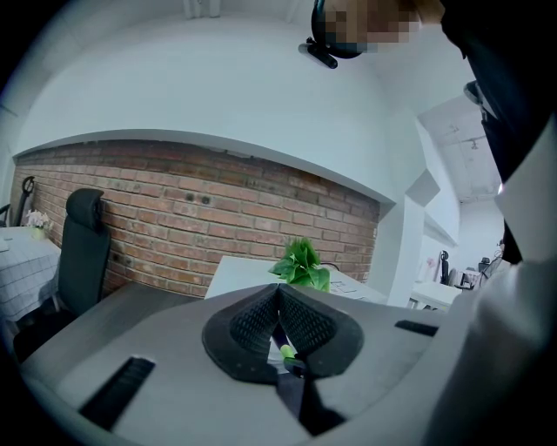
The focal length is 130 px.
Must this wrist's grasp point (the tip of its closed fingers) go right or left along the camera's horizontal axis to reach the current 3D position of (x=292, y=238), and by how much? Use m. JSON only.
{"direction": "right", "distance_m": 0.059}

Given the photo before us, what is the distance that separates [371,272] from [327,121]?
3.096 feet

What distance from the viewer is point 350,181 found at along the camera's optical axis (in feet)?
1.851

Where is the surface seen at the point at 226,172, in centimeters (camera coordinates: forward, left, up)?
(51.8, 22.0, 20.6)

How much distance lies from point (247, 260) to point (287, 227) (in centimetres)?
24.6

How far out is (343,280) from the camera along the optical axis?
0.357 metres

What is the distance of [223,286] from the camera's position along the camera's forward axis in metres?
0.238

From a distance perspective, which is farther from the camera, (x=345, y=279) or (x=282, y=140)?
(x=282, y=140)

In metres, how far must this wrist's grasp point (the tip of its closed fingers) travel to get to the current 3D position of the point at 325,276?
0.202

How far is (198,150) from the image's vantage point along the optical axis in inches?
18.77

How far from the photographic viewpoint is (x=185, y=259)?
0.473m

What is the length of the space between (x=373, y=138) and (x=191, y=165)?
98.0 centimetres

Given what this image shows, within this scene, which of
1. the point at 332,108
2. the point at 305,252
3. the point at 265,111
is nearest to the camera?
the point at 305,252

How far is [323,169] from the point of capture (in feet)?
1.689

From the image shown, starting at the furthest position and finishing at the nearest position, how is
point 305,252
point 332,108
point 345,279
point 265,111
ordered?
point 332,108
point 265,111
point 345,279
point 305,252

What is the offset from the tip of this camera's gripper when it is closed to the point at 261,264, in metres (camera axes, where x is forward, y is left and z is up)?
(0.302, 0.063, -0.087)

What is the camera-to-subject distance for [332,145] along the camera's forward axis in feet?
1.668

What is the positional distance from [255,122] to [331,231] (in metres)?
0.611

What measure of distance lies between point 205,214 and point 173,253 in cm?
22.1

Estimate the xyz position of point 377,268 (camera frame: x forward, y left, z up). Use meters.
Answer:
(0.720, -0.653, -0.314)

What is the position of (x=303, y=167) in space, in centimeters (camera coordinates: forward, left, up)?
(53.5, -10.6, 23.1)

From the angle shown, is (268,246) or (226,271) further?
(268,246)

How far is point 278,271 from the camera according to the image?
13.09 inches

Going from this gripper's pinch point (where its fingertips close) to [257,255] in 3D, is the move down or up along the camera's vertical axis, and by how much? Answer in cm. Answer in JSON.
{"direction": "down", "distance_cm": 9.7}

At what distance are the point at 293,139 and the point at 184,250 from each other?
24.74 inches

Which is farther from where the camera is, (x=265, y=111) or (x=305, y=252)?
(x=265, y=111)

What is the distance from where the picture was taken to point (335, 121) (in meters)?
0.516
